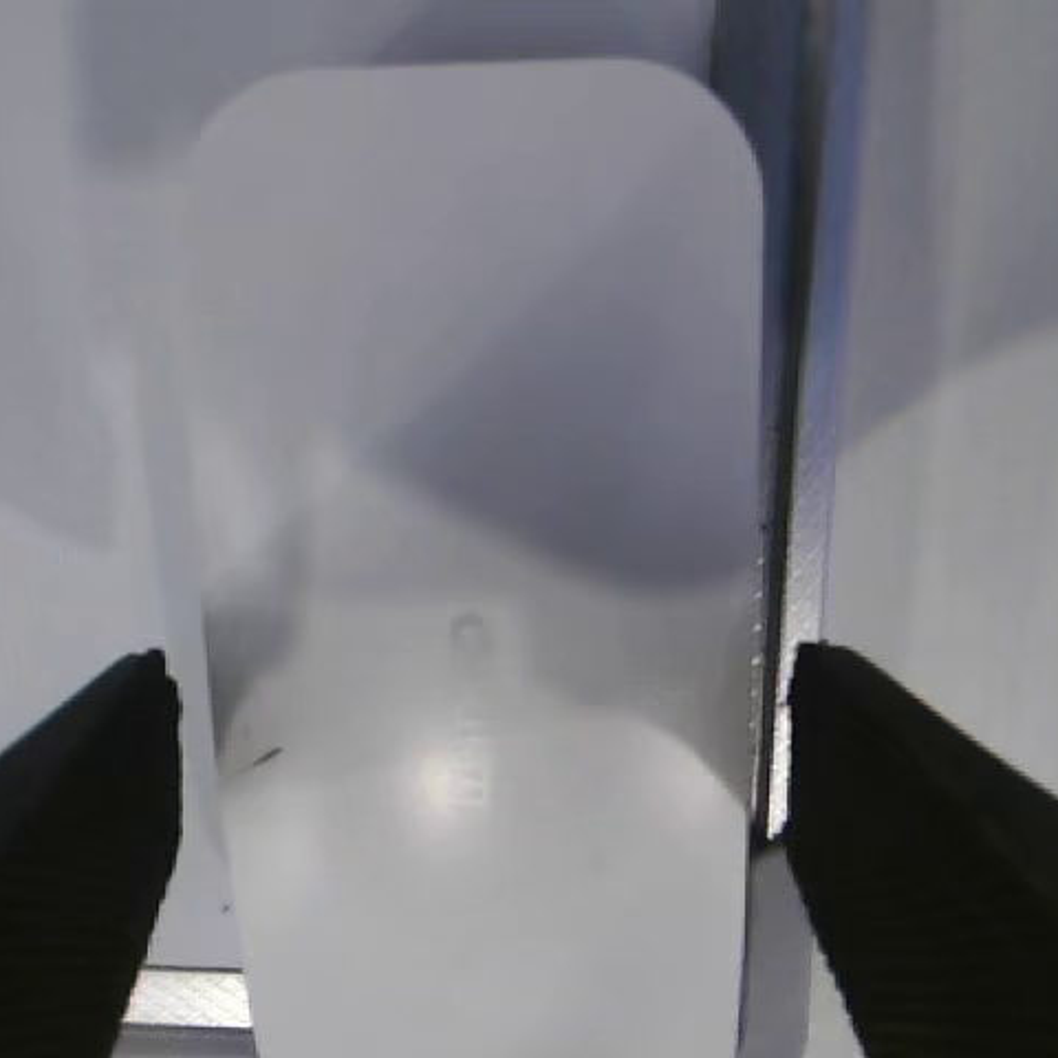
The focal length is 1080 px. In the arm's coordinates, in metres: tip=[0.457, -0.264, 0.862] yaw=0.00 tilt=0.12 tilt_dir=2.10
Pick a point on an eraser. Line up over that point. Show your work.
Eraser: pixel (479, 554)
Going straight down, the gripper lands at: (478, 701)
Offset right in the picture ≈ 0.000 m
Offset up in the picture ≈ 0.018 m
Picture right, in the arm's axes = (cos(yaw), sin(yaw)) = (cos(0.00), sin(0.00)) = (1.000, 0.000)
Picture up, in the arm's axes = (-sin(yaw), cos(yaw)) = (0.000, 1.000)
Move = offset right × picture right + offset up × picture up = 0.000 × (1.000, 0.000) + 0.018 × (0.000, 1.000) = (0.000, 0.018) m
Target = tip + move = (0.457, -0.264) + (0.000, 0.018) = (0.457, -0.246) m
Distance to move = √(0.000² + 0.018²) = 0.018 m
Lined up already (within 0.02 m)? 0.018 < 0.02, so yes
